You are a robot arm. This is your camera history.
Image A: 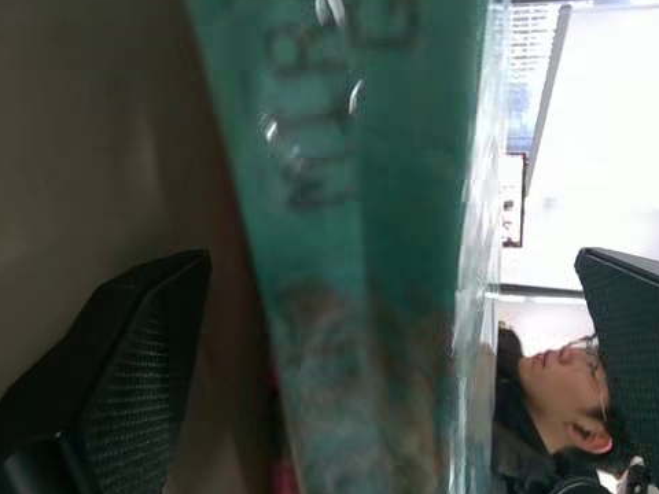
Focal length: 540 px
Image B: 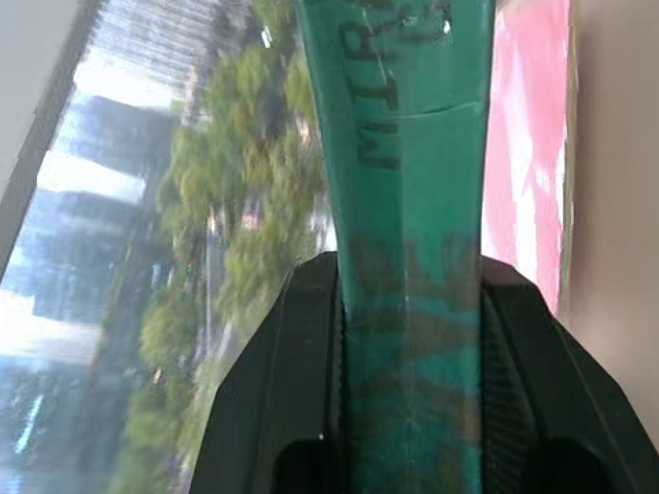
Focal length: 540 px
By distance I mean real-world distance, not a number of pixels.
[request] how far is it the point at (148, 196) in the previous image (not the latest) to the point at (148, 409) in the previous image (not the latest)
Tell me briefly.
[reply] Straight line: 0.04 m.
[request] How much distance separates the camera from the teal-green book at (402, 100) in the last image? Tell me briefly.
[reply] Its depth is about 0.06 m.
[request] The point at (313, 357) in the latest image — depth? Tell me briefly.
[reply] Roughly 0.06 m from the viewpoint.
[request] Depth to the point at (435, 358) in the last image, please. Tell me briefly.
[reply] It's 0.07 m away.
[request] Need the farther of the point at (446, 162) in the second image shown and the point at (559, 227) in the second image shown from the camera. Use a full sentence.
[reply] The point at (559, 227) in the second image shown is further.
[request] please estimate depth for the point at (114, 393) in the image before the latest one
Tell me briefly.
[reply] It's 0.07 m away.
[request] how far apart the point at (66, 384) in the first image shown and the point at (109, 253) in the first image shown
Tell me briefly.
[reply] 0.03 m
